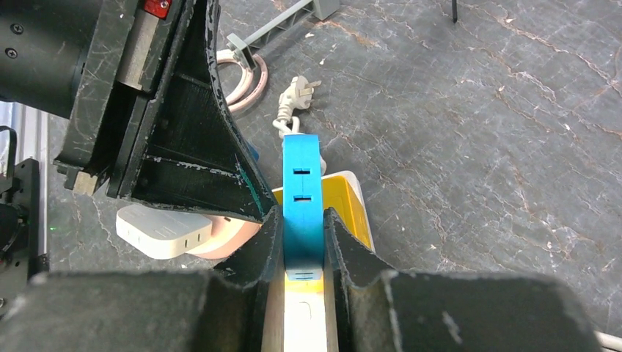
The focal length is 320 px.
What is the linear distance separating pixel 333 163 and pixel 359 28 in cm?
16.5

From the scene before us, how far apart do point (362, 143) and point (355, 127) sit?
19 mm

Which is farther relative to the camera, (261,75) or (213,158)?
(261,75)

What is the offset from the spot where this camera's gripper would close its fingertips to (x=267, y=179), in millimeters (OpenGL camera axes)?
(-40, 15, -164)

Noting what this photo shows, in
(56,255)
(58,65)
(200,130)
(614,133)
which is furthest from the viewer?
(56,255)

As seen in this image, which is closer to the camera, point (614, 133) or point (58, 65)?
point (58, 65)

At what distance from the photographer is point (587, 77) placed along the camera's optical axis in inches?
10.31

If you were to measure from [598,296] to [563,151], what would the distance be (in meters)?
0.107

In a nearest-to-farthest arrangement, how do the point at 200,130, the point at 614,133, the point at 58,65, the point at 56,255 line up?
the point at 58,65, the point at 200,130, the point at 614,133, the point at 56,255

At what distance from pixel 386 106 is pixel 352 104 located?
34mm

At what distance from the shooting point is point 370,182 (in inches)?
11.09

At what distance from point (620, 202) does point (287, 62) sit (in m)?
0.321

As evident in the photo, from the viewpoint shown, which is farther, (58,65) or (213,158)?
(213,158)

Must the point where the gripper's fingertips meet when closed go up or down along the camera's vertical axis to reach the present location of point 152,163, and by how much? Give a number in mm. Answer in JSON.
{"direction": "up", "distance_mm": 23}

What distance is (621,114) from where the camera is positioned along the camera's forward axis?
0.244 metres

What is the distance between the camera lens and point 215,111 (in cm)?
14.8

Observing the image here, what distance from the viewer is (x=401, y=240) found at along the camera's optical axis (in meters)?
0.256

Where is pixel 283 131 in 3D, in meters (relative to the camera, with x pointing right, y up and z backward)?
(-0.026, 0.046, -0.318)

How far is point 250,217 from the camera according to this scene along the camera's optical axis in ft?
0.587

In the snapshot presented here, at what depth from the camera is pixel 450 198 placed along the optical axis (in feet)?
0.844

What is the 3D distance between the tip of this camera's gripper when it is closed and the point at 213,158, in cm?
5.4

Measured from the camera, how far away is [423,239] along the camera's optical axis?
9.90 inches

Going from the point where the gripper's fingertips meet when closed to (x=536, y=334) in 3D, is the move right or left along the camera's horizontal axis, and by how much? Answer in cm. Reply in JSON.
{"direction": "right", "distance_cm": 2.4}

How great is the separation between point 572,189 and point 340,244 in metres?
0.232

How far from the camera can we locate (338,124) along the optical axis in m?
0.314

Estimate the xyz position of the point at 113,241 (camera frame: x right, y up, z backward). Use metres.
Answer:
(-0.212, -0.070, -0.340)

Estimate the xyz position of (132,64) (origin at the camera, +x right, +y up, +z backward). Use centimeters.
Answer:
(-6.8, 4.3, -12.0)
